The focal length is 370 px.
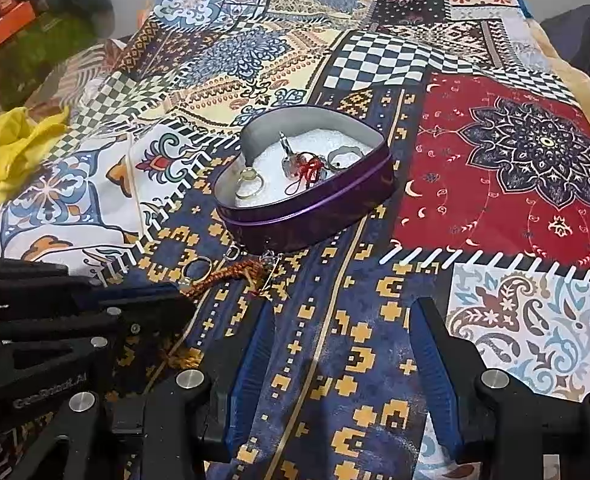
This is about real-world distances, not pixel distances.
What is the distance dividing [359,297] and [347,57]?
0.248 metres

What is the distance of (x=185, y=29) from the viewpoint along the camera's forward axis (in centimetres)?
54.7

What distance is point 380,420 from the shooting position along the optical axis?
131 mm

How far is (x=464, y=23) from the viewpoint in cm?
48.6

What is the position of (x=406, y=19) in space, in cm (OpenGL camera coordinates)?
(18.4, 38.0, -54.1)

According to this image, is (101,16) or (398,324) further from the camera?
(101,16)

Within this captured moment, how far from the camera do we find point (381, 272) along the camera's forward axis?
0.174 metres

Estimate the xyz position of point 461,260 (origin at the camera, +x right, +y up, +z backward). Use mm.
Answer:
(78, -10, -164)

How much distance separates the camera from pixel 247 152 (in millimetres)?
232

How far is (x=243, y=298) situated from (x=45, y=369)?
0.108 meters

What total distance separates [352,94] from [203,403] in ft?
0.888

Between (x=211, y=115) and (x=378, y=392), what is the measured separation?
26.2 centimetres

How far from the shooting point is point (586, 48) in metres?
0.854

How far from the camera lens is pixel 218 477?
0.126 metres

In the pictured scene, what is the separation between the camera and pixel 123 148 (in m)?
0.289

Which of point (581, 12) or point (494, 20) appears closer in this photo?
point (494, 20)

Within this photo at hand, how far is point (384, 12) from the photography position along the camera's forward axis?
0.570 m

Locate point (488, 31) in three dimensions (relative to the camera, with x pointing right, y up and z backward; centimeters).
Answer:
(29.2, 32.2, -45.4)

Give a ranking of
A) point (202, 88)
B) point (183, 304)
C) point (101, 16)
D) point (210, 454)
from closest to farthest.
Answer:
1. point (210, 454)
2. point (183, 304)
3. point (202, 88)
4. point (101, 16)

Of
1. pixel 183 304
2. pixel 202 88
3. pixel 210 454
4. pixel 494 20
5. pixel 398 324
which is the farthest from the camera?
pixel 494 20

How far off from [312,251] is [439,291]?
0.071m

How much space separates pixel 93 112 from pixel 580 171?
1.945 ft

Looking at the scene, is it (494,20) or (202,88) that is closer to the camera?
(202,88)
